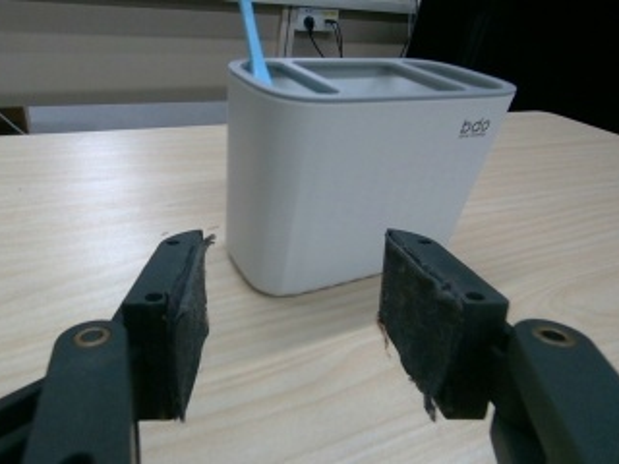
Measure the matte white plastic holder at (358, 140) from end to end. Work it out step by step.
Actual size ≈ 13.9 cm
Edge pixels: (229, 176), (476, 176)
Size in the image = 476 - 229 = 247 px
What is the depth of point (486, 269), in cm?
27.7
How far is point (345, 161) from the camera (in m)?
0.19
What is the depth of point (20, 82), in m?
1.33
